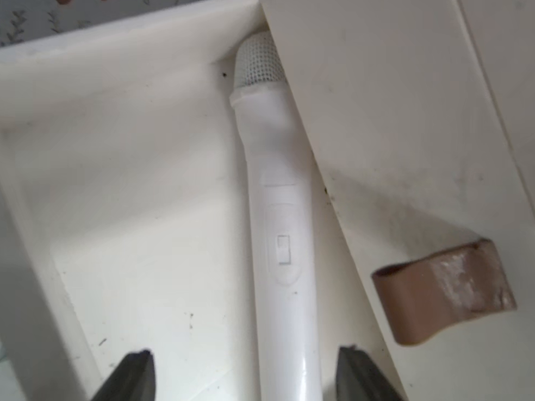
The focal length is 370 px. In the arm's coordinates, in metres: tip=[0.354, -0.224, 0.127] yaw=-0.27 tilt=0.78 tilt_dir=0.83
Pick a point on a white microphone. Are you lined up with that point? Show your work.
White microphone: pixel (279, 160)
Where the gripper would land if lowered vertically: (155, 306)
Gap right in the picture ≈ 0.049 m
Gap up in the picture ≈ 0.068 m
Picture right, in the arm's axes = (cos(yaw), sin(yaw)) = (cos(-0.27), sin(-0.27)) = (0.964, -0.267)
Picture up, in the arm's axes = (-sin(yaw), cos(yaw)) = (0.267, 0.964)
Move = gap right × picture right + gap up × picture up = 0.049 × (0.964, -0.267) + 0.068 × (0.267, 0.964) = (0.065, 0.052) m
Target = tip + move = (0.354, -0.224) + (0.065, 0.052) = (0.419, -0.172) m
Length of the move = √(0.065² + 0.052²) = 0.083 m
Lined up (within 0.02 m)? 0.083 ≥ 0.02, so no
